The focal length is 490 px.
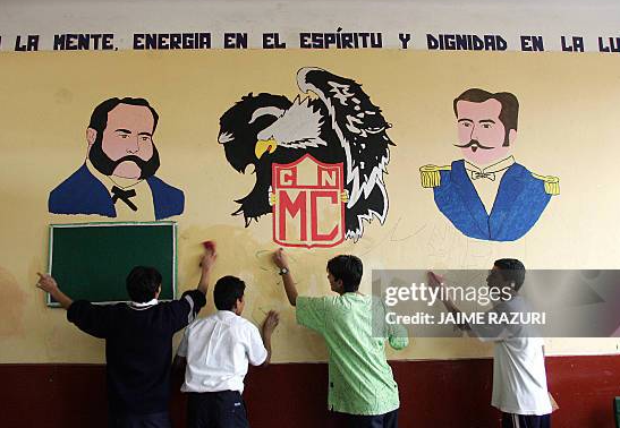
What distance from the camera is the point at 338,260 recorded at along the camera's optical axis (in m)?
2.60

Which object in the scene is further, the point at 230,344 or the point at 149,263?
the point at 149,263

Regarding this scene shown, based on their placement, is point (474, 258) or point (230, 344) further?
point (474, 258)

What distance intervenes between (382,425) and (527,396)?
78 cm

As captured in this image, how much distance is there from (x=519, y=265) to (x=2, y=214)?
3040 millimetres

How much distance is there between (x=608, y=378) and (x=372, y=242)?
1.64m

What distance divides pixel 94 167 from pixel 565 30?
3140 mm

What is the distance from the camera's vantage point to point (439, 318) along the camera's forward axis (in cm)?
297

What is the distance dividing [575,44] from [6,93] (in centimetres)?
364

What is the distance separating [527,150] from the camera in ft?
10.2

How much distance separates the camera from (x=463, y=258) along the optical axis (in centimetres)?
299

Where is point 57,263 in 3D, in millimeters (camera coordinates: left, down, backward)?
(1485, 290, -2870)

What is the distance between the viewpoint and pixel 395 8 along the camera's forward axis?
322 cm

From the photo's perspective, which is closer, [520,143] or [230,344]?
[230,344]

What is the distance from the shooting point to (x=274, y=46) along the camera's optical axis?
3.12m

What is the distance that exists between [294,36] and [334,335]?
188cm

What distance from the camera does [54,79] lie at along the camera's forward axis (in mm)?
3049

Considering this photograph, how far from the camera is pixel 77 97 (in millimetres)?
3033

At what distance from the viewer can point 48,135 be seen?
3.00m

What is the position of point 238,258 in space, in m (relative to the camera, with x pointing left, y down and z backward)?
(0.43, 0.27, -2.91)

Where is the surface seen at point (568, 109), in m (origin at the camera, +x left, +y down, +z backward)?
(-1.66, -0.67, -3.16)
